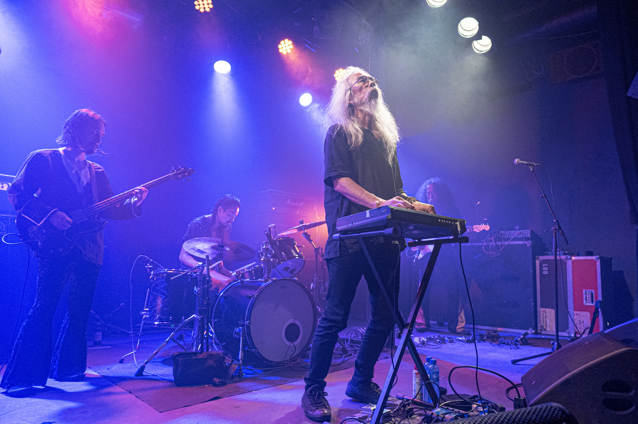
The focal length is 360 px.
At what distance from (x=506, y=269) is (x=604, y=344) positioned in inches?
167

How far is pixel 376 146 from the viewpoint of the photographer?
2387mm

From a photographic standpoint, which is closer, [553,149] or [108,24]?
[108,24]

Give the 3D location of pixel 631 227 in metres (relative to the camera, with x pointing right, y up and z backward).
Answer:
(4.68, -0.23, -5.43)

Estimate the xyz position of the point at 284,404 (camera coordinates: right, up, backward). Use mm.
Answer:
(-228, -1270, -2381)

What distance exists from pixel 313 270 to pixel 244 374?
10.6 ft

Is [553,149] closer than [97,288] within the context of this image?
No

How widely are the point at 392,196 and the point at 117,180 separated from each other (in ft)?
15.3

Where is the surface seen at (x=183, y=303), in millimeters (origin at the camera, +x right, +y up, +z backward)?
(-1388, -939, -3703)

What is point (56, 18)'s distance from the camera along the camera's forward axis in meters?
4.93

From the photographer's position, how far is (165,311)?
143 inches

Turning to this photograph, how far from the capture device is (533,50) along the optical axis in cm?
654

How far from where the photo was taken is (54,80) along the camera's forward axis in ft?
16.3

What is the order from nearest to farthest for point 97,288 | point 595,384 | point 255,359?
1. point 595,384
2. point 255,359
3. point 97,288

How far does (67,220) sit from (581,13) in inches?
293

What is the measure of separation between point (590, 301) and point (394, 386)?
3.71m

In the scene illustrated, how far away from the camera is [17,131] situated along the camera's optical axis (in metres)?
4.66

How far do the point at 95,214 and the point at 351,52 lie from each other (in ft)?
17.3

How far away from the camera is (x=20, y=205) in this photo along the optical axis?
9.45ft

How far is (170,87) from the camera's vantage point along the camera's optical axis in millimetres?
5973

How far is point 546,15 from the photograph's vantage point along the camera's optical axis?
6.02 metres

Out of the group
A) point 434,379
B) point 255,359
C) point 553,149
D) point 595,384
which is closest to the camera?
point 595,384

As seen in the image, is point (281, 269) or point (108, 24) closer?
point (281, 269)
